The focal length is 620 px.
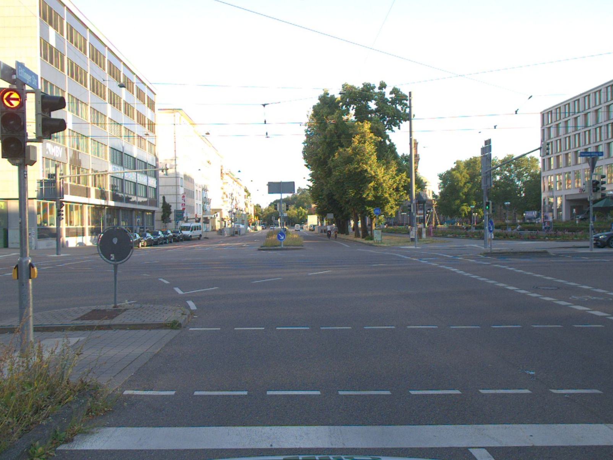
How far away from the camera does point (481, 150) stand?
4526 cm

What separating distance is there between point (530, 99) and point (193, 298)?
14.4m

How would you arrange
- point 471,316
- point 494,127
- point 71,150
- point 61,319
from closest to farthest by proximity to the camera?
point 61,319 < point 471,316 < point 494,127 < point 71,150

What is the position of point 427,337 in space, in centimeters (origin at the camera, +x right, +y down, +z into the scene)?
(176, 149, 902)

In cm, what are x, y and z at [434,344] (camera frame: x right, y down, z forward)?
(173, 147, 838)

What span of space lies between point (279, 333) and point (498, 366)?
135 inches

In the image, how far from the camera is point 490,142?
43.4 metres

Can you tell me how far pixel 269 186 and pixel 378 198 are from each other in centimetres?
1626

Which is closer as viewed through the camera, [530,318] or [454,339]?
[454,339]

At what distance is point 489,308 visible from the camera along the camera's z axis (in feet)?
39.9

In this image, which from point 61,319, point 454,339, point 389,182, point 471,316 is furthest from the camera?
point 389,182

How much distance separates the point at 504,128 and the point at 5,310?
20.8 metres

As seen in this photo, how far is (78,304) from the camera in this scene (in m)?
13.2

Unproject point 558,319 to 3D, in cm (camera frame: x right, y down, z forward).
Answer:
(437, 148, 1080)

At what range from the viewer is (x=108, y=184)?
7289 centimetres

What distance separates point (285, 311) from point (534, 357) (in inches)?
201

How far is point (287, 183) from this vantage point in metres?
46.2

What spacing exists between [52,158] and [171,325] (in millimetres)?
50727

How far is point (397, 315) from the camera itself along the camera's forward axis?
11.3 meters

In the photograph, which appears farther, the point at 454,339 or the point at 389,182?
the point at 389,182

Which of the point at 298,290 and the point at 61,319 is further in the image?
the point at 298,290

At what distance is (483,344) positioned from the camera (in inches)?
331

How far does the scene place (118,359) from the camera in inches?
291
